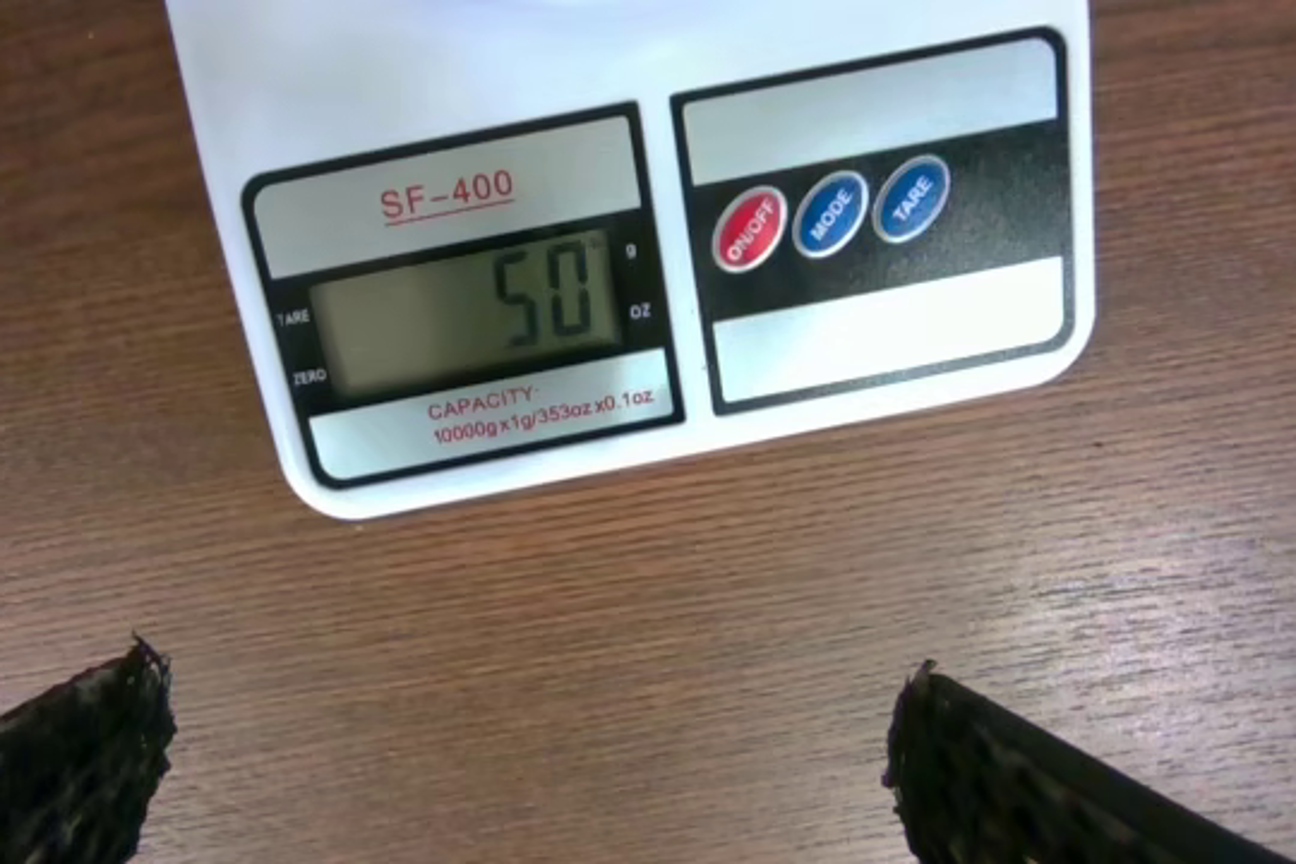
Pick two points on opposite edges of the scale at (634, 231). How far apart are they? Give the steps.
Physical size ≈ 15.4 cm
Opposite edges: (226, 259), (1093, 259)
Size in pixels = 1093 - 226 = 867 px
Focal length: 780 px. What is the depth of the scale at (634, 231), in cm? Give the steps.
Distance = focal length * physical size / size in pixels = 780 * 15.4 / 867 = 13.9 cm
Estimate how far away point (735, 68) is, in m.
0.130
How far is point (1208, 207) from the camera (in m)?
0.156
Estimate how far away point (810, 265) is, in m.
0.138
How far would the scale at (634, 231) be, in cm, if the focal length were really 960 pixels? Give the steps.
Distance = focal length * physical size / size in pixels = 960 * 15.4 / 867 = 17.1 cm
